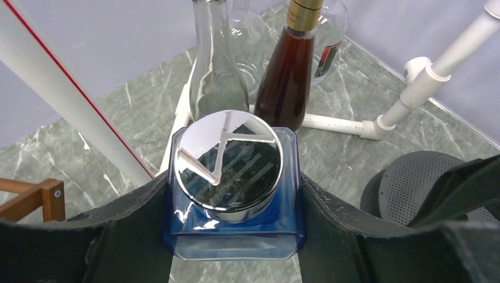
(1) In camera-relative terms, what left/right, up/down and forward/back movement carries the white pipe at <26, 55> to the position of the blue bottle at <233, 219>? Give it in centimeters. A rough figure will do.
Solution: right 11; down 8; back 3
(2) I'm curious, is the blue bottle narrower than 11cm?
Solution: yes
